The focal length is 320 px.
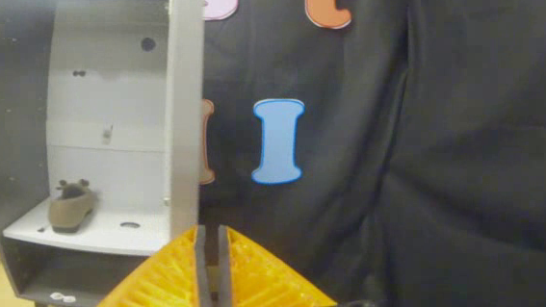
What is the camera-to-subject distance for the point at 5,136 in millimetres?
428

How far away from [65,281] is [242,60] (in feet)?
2.69

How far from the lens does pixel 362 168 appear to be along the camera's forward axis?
0.97 meters

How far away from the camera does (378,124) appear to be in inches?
36.85

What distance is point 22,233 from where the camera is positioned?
42.8cm

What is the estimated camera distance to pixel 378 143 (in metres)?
0.95

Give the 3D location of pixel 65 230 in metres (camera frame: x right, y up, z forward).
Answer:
(-0.368, -0.182, 0.477)

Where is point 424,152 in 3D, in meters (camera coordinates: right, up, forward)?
(0.441, -0.014, 0.847)

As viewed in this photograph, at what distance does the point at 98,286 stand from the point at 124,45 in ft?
2.16

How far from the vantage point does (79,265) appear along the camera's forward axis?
0.65 m

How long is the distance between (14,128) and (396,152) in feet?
3.31

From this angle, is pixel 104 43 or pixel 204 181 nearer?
pixel 104 43

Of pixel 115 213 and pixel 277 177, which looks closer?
pixel 115 213

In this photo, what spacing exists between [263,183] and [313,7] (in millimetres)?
621

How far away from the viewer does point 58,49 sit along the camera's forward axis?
588 mm

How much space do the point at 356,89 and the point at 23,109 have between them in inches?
34.18

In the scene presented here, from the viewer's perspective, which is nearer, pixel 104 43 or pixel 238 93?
pixel 104 43

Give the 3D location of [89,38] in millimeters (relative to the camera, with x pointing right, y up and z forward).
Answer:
(-432, 307, 608)

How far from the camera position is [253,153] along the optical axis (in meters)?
0.92

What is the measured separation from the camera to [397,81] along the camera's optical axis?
2.963 ft

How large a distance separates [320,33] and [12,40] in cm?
79.6
